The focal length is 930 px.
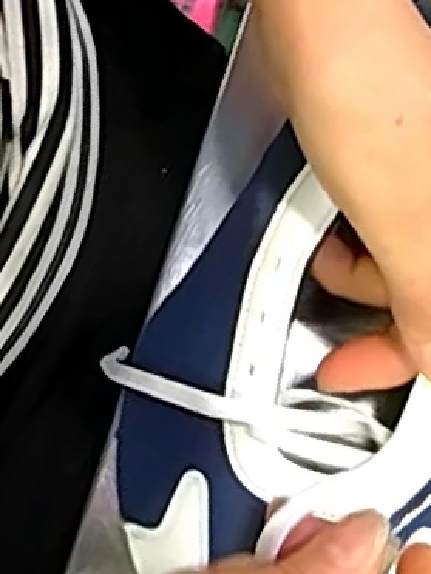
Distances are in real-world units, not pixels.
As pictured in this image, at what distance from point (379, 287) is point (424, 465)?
54mm

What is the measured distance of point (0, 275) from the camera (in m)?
0.384

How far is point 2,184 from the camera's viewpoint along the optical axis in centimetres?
37.9

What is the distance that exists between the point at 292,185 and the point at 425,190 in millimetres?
55

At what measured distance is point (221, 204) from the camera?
34.4 centimetres

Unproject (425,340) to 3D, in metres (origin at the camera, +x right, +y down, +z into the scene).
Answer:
(0.059, 0.015, 0.257)

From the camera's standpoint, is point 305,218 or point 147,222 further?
point 147,222

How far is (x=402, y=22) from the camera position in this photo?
0.787ft

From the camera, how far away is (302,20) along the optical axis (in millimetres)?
234

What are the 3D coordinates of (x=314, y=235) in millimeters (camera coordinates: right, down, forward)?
(29, -15, 268)

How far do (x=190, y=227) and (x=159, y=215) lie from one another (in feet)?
0.413

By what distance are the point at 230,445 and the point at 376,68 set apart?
12.5 centimetres

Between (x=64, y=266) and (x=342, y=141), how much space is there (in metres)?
0.204

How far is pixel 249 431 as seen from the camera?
0.288 meters

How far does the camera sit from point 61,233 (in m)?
0.400

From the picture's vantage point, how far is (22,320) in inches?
15.57

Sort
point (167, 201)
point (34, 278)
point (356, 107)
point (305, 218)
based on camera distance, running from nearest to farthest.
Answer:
point (356, 107)
point (305, 218)
point (34, 278)
point (167, 201)

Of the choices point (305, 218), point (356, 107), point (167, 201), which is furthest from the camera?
point (167, 201)

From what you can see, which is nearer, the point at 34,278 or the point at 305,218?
the point at 305,218

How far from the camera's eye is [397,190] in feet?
0.749

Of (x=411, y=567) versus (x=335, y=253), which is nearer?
(x=411, y=567)

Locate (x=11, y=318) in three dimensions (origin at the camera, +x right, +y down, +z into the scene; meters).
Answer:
(-0.084, 0.013, 0.391)
